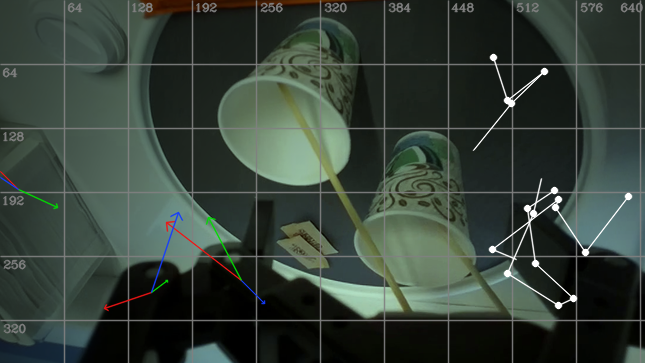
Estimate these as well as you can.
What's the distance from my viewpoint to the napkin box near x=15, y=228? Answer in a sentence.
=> The napkin box near x=15, y=228 appears at a camera distance of 55.3 cm.
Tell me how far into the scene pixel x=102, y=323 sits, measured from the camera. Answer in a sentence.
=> Measured from the camera, pixel x=102, y=323 is 8.9 cm away.
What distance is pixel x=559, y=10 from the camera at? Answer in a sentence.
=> Seen from the camera, pixel x=559, y=10 lies at a depth of 28.7 cm.
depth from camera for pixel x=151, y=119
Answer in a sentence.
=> Seen from the camera, pixel x=151, y=119 lies at a depth of 46.3 cm.
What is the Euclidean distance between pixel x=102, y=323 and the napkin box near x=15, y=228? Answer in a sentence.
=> Going straight from pixel x=102, y=323 to the napkin box near x=15, y=228 covers 58.5 cm.
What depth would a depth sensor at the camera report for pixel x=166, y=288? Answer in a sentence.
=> Pixel x=166, y=288 lies at roughly 10.0 cm from the camera.
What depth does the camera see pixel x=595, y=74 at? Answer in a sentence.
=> The distance between the camera and pixel x=595, y=74 comes out to 31.2 cm.
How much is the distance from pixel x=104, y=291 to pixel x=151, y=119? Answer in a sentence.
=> The distance from pixel x=104, y=291 to pixel x=151, y=119 is 48.0 cm.
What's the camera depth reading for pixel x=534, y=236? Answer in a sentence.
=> The distance from the camera to pixel x=534, y=236 is 14.2 cm.
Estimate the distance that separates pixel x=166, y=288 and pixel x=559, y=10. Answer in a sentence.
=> A string stretched from pixel x=166, y=288 to pixel x=559, y=10 would measure 30.1 cm.
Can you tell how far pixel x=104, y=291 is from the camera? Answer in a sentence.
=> From the lens, pixel x=104, y=291 is about 79.4 cm away.
